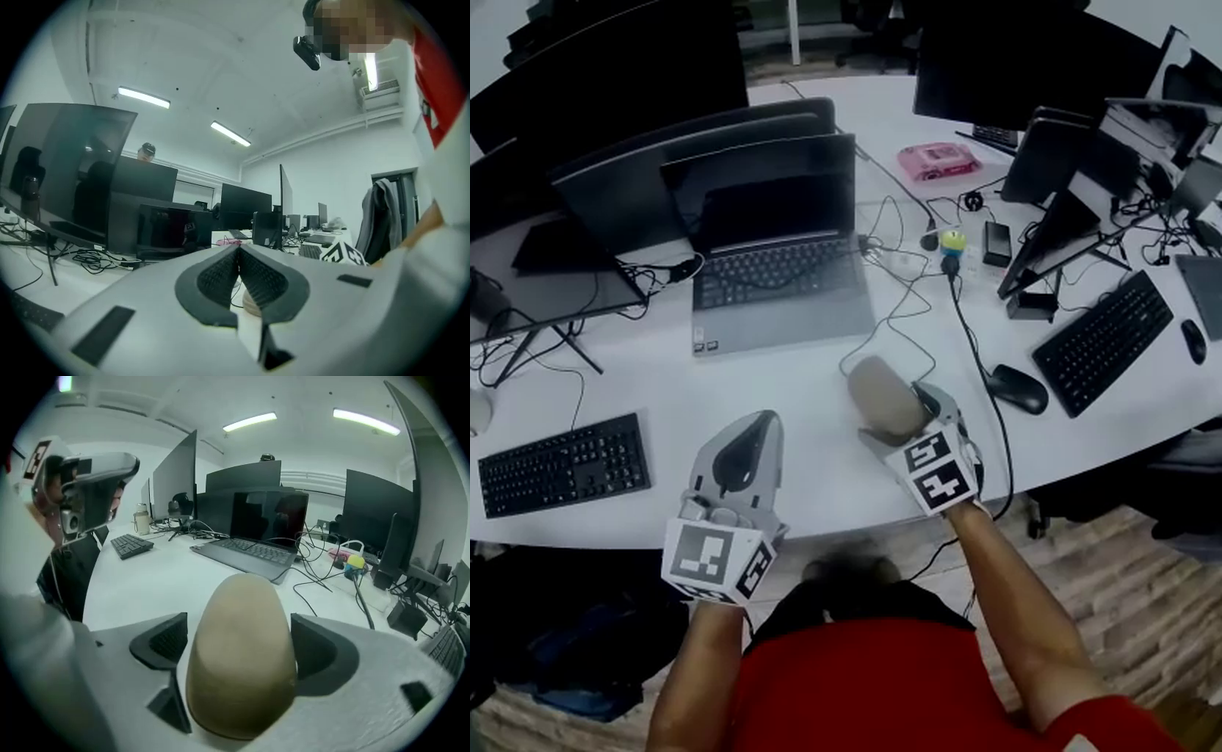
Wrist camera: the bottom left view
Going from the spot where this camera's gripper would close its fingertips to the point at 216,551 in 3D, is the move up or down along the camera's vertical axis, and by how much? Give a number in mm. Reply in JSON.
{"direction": "up", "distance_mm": 86}

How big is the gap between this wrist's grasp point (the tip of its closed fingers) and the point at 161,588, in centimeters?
16.7

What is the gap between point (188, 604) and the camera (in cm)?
16.9

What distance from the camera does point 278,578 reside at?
0.789 feet

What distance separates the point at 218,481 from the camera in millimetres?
716

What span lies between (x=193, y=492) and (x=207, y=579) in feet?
1.095

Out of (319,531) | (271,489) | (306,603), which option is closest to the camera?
(306,603)

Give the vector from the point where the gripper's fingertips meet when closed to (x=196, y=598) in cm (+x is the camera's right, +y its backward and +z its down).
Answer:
(-6.1, -7.5, 1.0)

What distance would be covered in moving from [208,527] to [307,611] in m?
0.629

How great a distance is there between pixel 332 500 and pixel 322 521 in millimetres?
739

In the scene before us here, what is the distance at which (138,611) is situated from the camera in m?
0.137

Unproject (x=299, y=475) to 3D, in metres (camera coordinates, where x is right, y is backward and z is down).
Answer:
(1.602, -2.159, -2.160)

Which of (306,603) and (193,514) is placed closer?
(306,603)

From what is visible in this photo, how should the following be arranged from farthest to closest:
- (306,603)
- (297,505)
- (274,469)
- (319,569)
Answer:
(274,469) > (297,505) > (319,569) > (306,603)

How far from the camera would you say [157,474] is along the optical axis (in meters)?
0.551

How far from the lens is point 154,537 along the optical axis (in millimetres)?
542

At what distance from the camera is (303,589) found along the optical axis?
214 millimetres

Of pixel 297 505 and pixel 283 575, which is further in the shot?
pixel 297 505

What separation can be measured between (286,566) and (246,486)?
0.607m

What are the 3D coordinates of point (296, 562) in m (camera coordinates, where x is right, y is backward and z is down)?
(0.208, -0.349, 0.001)

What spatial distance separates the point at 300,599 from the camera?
189 millimetres

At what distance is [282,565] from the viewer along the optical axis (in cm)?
29.1

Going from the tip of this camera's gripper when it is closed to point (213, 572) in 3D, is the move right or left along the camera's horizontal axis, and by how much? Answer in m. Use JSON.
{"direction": "left", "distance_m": 0.047}

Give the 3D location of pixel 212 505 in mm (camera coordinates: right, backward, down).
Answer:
(-131, -581, -318)

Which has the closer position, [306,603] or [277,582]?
[306,603]

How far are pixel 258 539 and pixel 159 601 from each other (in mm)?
420

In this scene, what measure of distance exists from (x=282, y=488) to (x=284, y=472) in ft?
9.530
